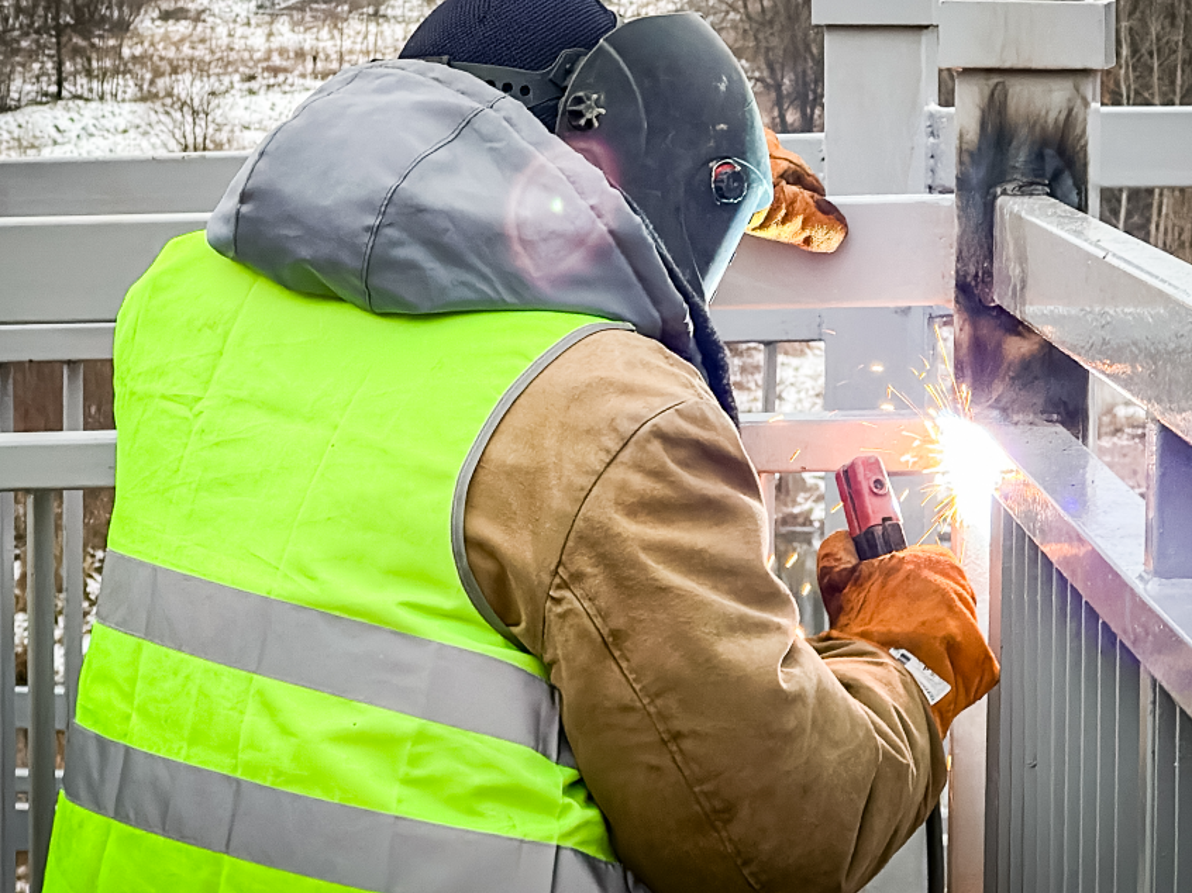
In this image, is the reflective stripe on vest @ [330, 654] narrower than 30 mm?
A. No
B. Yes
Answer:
A
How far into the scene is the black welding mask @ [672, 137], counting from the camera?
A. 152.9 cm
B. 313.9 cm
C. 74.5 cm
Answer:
A
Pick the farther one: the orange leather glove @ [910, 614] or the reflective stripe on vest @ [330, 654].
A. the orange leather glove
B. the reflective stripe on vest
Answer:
A
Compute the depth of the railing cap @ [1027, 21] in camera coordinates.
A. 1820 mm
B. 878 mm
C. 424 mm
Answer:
A
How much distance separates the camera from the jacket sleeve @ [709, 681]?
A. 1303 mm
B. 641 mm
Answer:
A
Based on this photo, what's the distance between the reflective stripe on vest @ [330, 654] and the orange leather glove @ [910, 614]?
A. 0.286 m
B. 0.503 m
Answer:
B
